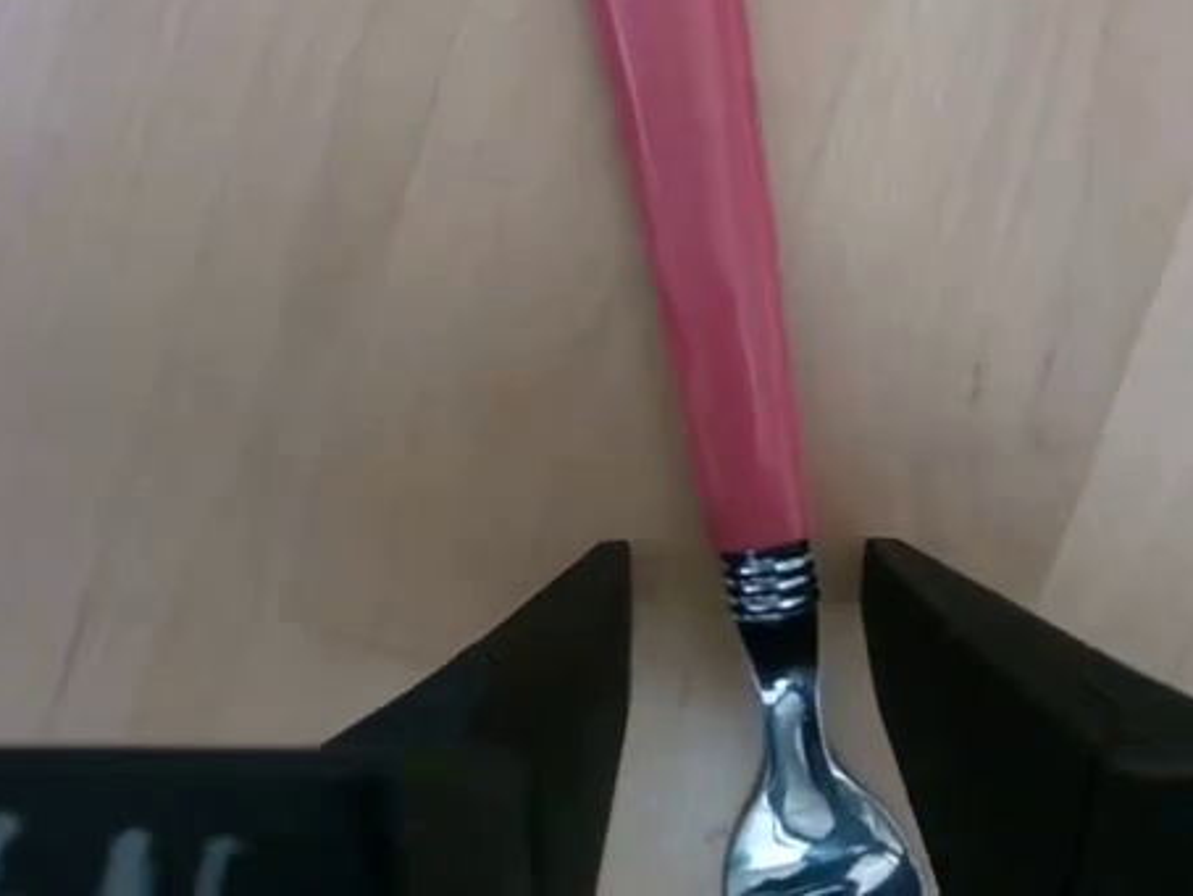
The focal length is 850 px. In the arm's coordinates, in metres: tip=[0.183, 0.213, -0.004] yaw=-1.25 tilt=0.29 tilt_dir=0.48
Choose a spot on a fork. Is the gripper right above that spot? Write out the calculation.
Fork: pixel (721, 345)
Where the gripper would land: (743, 568)
Offset right in the image ≈ -0.003 m
Offset up in the image ≈ 0.028 m
Image right, in the arm's axes = (cos(yaw), sin(yaw)) = (cos(-1.25), sin(-1.25)) = (0.315, -0.949)
Image up, in the arm's axes = (-sin(yaw), cos(yaw)) = (0.949, 0.315)
Move = offset right * image right + offset up * image up = -0.003 * (0.315, -0.949) + 0.028 * (0.949, 0.315) = (0.026, 0.012) m
Target = tip + move = (0.183, 0.213) + (0.026, 0.012) = (0.209, 0.225) m
Length of the move = sqrt(0.026^2 + 0.012^2) = 0.029 m
Lined up (within 0.02 m)? 0.029 >= 0.02, so no
